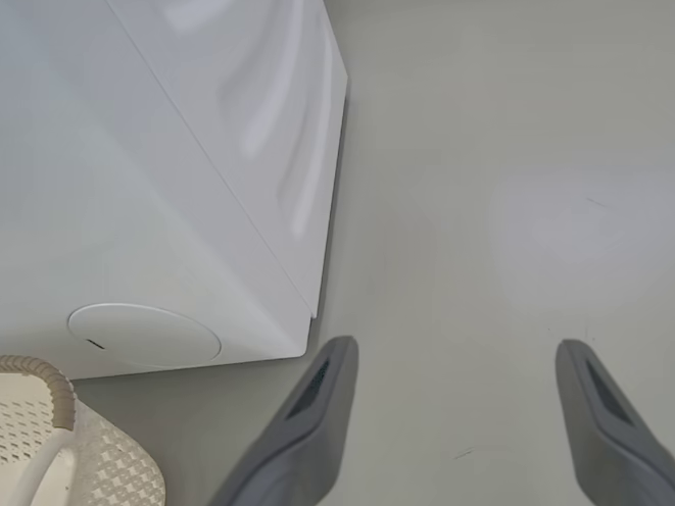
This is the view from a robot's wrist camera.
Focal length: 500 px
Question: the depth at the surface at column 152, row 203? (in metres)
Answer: 0.286 metres

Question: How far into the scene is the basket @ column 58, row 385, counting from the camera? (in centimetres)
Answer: 32.6 centimetres

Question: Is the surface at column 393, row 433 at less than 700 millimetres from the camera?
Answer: Yes

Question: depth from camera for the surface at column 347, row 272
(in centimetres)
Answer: 48.9 centimetres

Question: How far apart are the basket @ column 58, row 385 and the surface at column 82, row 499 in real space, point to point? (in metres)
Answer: 0.068 metres

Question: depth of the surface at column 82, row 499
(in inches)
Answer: 12.4 inches

